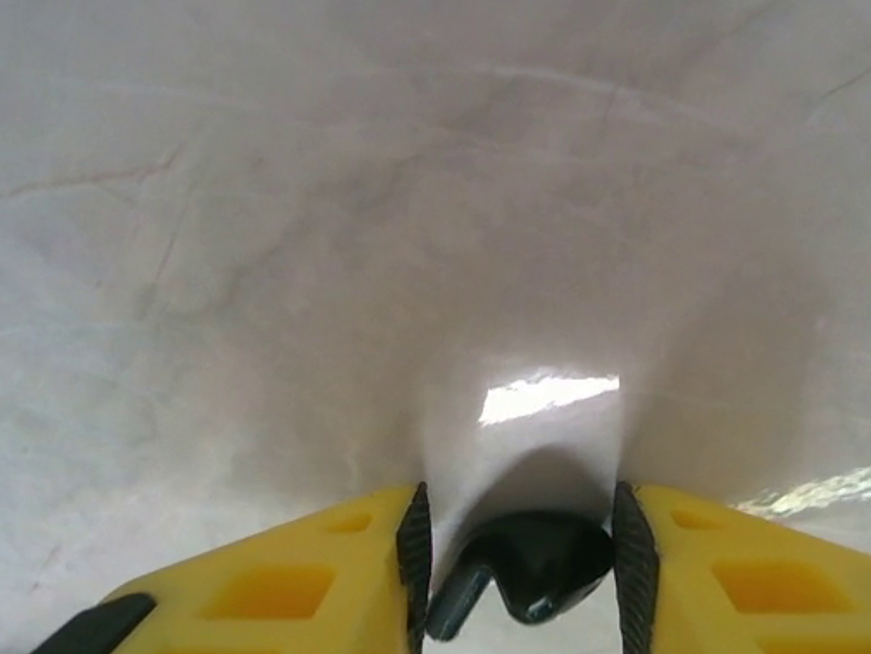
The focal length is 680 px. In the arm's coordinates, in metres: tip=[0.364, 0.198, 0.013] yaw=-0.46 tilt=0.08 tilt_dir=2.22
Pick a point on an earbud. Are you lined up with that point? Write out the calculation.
Earbud: at (544, 561)
Spot straight below the gripper: (520, 520)
Offset right in the picture ≈ 0.004 m
Offset up in the picture ≈ -0.001 m
Picture right, in the arm's axes = (cos(yaw), sin(yaw)) = (cos(-0.46), sin(-0.46)) = (0.896, -0.444)
Picture up, in the arm's axes = (-sin(yaw), cos(yaw)) = (0.444, 0.896)
Move = offset right × picture right + offset up × picture up = 0.004 × (0.896, -0.444) + (-0.001) × (0.444, 0.896) = (0.003, -0.003) m
Goal = tip + move = (0.364, 0.198) + (0.003, -0.003) = (0.367, 0.195) m
Distance to move = √(0.003² + (-0.003)²) = 0.004 m
Lined up (within 0.02 m)? 0.004 < 0.02, so yes
